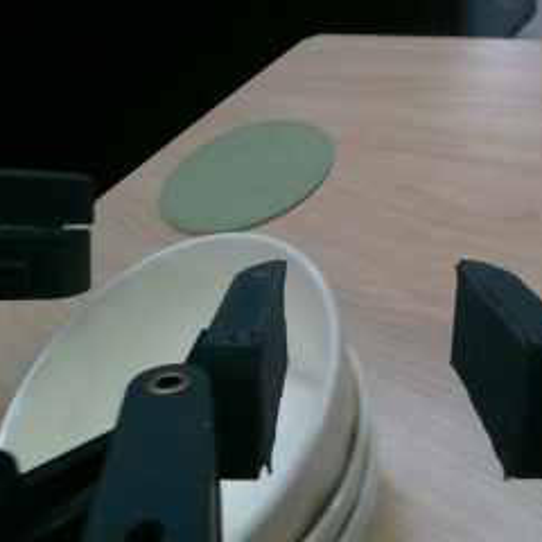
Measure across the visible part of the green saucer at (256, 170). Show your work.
True span ≈ 16.0 cm
Edges: (161, 213), (331, 140)
Span in pixels = sqrt((331 - 161)^2 + (213 - 140)^2) = 185 px
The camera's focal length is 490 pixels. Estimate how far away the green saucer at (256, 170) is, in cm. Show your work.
Depth = focal length * true span / span in pixels = 490 * 16.0 / 185 = 42.4 cm
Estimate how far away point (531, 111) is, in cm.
39.5
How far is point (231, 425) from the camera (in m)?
0.074
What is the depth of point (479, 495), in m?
0.211
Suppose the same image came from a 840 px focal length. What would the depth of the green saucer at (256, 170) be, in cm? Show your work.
Depth = focal length * true span / span in pixels = 840 * 16.0 / 185 = 72.6 cm
